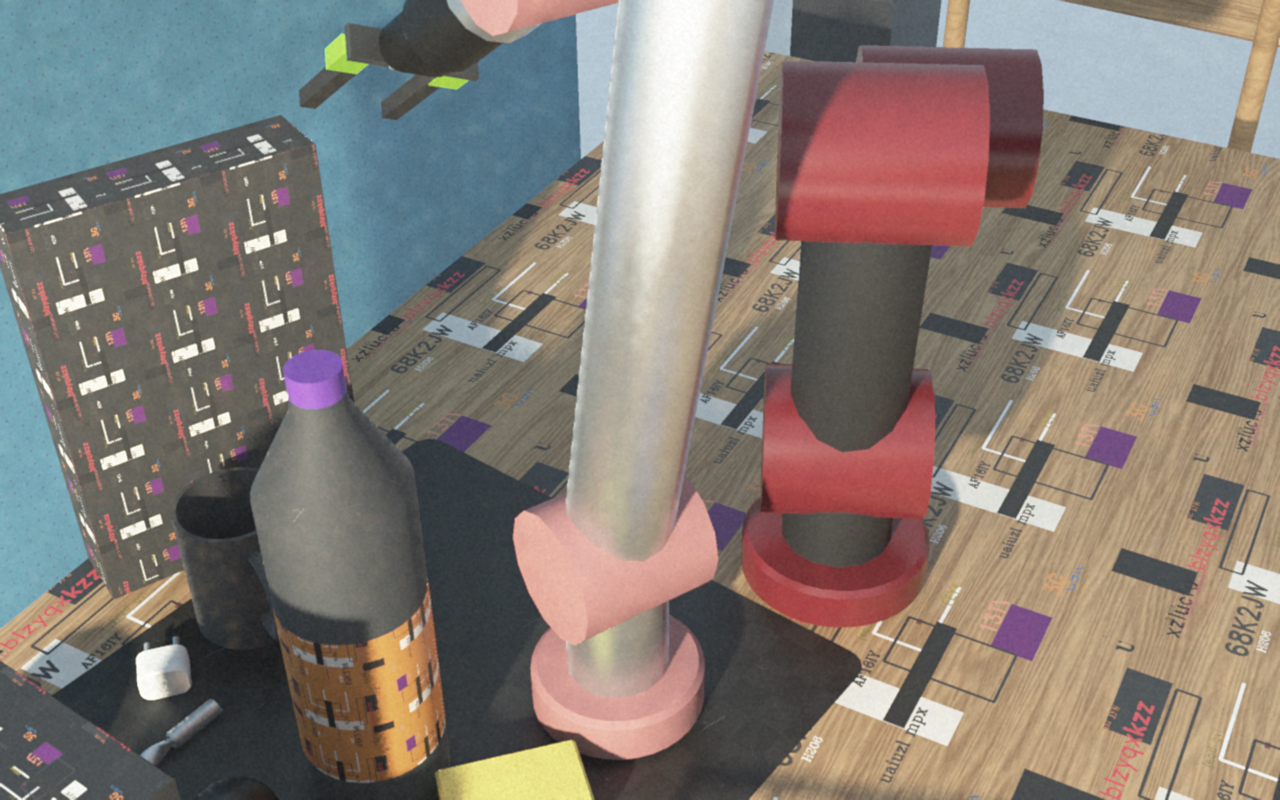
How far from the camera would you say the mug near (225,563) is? ~39.2 inches
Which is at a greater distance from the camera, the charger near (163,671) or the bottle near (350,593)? the charger
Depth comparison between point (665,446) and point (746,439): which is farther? point (746,439)
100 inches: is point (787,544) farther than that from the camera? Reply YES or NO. NO
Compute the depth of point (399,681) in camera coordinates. ~34.0 inches
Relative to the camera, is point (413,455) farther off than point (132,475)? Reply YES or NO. YES
